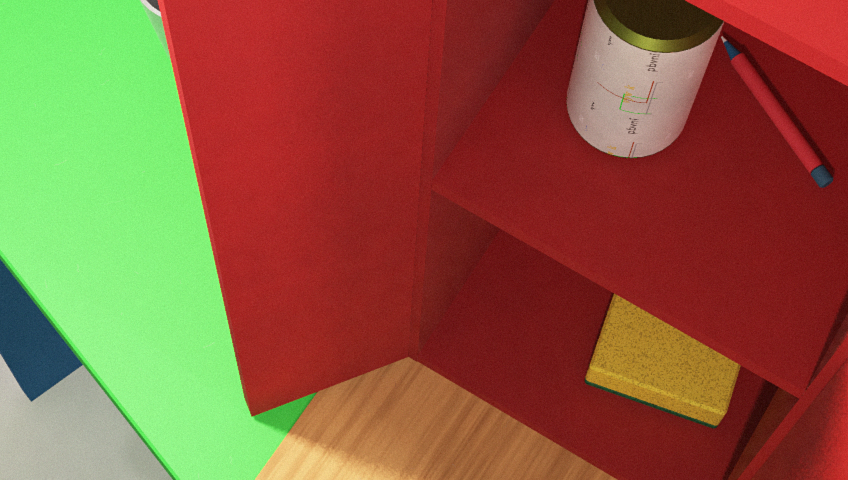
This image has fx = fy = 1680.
Estimate depth: the sponge at (660, 366).
Answer: 111.5 cm.
The spot at (140, 154) is it farther from camera than the spot at (324, 315)?
Answer: Yes.
i need the depth for the pen at (779, 116)
Answer: 90.3 cm.
Where along the depth axis is the spot at (95, 432), counting from the camera?
Answer: 205.8 cm.
